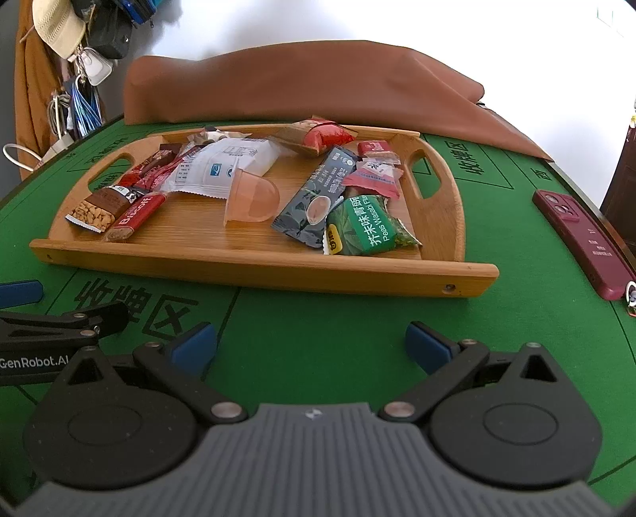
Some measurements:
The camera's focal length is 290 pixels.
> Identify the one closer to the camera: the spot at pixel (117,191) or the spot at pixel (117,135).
spot at pixel (117,191)
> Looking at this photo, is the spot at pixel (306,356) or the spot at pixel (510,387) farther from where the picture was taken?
spot at pixel (306,356)
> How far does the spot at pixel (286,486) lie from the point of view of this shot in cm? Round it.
4
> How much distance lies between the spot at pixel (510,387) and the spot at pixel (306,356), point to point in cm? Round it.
11
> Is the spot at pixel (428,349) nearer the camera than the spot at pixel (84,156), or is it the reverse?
spot at pixel (428,349)
